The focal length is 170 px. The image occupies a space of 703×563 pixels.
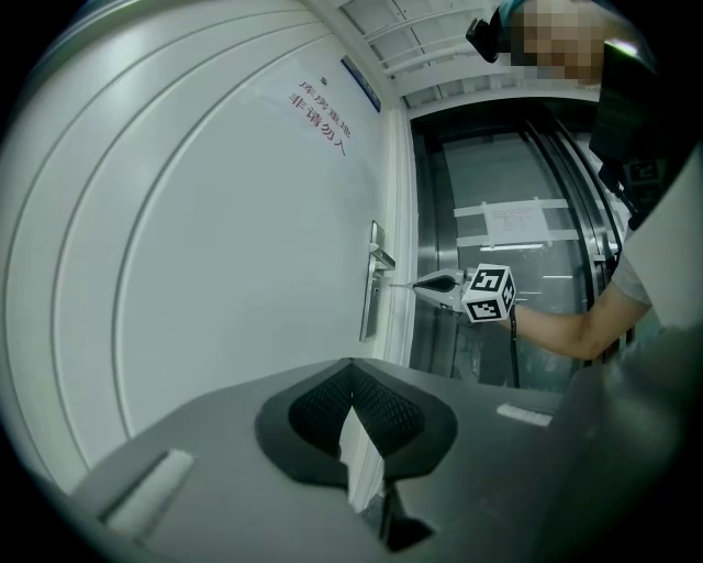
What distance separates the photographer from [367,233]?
439mm

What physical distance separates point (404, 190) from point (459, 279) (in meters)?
0.459

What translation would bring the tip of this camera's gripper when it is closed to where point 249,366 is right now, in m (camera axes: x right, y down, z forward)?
(-0.151, 0.068, 0.081)

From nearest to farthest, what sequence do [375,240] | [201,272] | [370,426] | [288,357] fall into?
[370,426] → [201,272] → [288,357] → [375,240]

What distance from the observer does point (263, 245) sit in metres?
0.215

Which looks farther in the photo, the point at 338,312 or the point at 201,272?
the point at 338,312

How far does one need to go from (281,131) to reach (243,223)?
0.619 feet

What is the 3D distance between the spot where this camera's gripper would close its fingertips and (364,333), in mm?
313

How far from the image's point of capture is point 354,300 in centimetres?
38.9

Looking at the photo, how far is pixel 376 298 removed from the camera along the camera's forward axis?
0.460 m

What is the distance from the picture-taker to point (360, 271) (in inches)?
16.31

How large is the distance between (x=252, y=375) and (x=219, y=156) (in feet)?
0.988

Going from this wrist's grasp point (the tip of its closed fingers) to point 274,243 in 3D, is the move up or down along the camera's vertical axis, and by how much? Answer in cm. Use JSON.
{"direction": "up", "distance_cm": 10.6}

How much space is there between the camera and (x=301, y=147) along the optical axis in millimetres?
256

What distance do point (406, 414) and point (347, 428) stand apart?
42.9 centimetres

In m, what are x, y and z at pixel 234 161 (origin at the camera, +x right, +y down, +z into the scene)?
(-0.162, -0.161, 0.168)

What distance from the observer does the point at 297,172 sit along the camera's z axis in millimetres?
254

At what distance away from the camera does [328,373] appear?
8.7 cm

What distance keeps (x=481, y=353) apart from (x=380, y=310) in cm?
59.3

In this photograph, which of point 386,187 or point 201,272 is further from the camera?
point 386,187

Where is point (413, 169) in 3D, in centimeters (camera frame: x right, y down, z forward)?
(34.5, -62.4, 81.5)

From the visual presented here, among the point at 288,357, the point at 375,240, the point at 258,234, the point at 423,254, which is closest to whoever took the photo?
the point at 258,234

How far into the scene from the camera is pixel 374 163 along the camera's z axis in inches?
19.00

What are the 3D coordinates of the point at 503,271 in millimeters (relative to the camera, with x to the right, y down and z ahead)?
(249, -13, 218)

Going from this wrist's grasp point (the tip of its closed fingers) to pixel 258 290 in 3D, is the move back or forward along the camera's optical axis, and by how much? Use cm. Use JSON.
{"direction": "forward", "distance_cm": 10.0}

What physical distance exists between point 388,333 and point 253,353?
370 mm

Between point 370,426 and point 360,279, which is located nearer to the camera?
point 370,426
